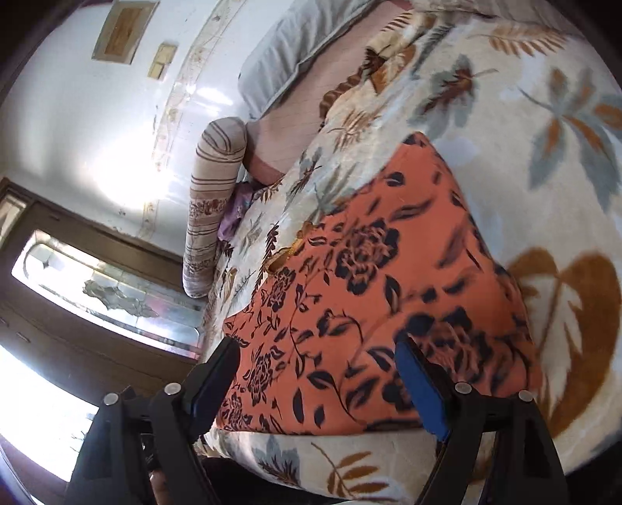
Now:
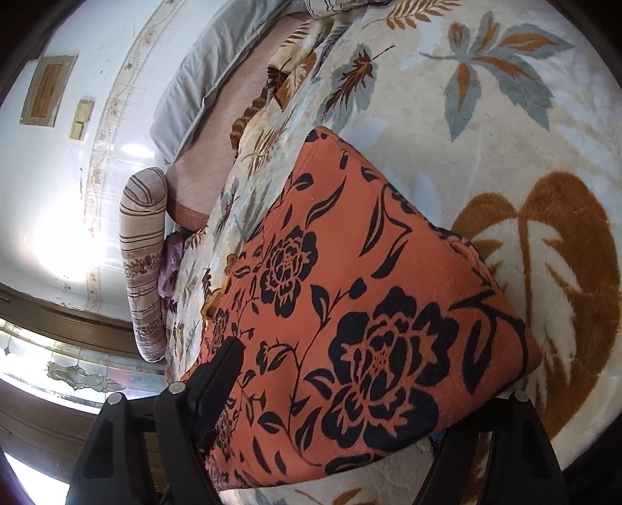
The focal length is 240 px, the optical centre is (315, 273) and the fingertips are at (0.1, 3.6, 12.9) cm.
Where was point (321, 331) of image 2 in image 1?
[390, 317]
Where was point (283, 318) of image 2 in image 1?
[354, 295]
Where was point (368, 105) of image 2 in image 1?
[464, 125]
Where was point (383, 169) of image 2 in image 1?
[466, 195]
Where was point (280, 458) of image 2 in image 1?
[322, 411]
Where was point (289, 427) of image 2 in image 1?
[340, 387]
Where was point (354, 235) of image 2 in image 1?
[433, 248]
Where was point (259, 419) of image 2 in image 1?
[308, 374]
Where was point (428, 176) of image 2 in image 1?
[500, 214]
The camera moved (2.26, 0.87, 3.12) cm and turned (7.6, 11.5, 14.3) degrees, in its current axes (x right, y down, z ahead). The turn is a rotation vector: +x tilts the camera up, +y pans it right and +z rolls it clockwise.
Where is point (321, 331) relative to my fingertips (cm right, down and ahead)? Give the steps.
Same point in image 1: (390, 317)
Lens distortion: too large to triangulate
Depth ≈ 13.5 cm
Right of the camera = (x − centre x) × depth ÷ focal length = (321 − 315) × 13.5 ÷ 240 = 0.3 cm
Down from the camera = (y − centre y) × depth ÷ focal length = (331 − 273) × 13.5 ÷ 240 = 3.3 cm
Offset = (right, down, depth) − fingertips = (0.3, 3.3, 13.5) − (0.1, 3.6, 12.9) = (0.2, -0.3, 0.6) cm
Between the fingers? maybe
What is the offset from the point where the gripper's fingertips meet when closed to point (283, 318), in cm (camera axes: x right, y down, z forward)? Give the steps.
Same point in image 1: (354, 295)
Lens distortion: small
With the camera's turn undone = (354, 295) rotated by (-7.6, -11.5, -14.3) degrees = (314, 322)
Shift in x = 314 − 283 = 31 px
Pixels from centre = 314 − 315 = -1 px
Depth = (focal length × move right − pixels from centre × move ahead) ÷ shift = (240 × 2.26 − (-1) × 3.12) ÷ 31 = (542.4 − (-3.12)) ÷ 31 = 545.52 ÷ 31 = 17.6 cm
Right of the camera = (x − centre x) × depth ÷ focal length = (283 − 315) × 17.6 ÷ 240 = -2.3 cm
Down from the camera = (y − centre y) × depth ÷ focal length = (318 − 273) × 17.6 ÷ 240 = 3.3 cm
Offset = (right, down, depth) − fingertips = (-2.3, 3.3, 17.6) − (0.1, 3.6, 12.9) = (-2.4, -0.3, 4.7) cm
Between the fingers? no
